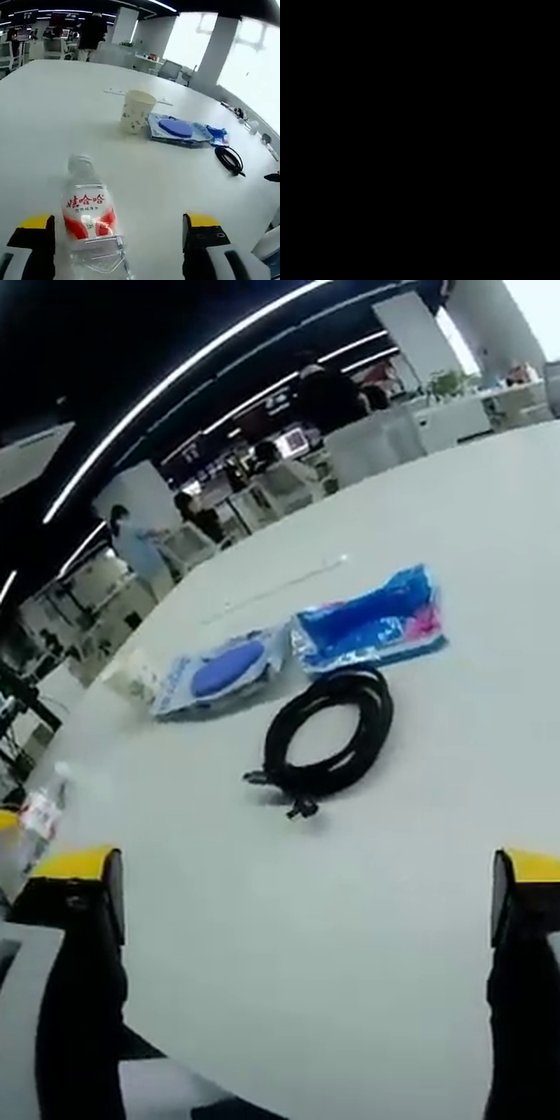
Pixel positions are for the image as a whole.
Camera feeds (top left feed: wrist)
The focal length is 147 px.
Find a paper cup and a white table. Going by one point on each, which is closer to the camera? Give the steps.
Paper cup: at (136, 111), depth ≈ 28.0 cm
White table: at (17, 139), depth ≈ 22.1 cm
Compare the depths: 22.1 < 28.0
Closer: white table
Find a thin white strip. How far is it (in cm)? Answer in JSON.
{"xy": [118, 92], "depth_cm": 50.3}
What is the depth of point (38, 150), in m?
0.219
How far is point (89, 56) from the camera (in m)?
2.153
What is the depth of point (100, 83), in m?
0.542
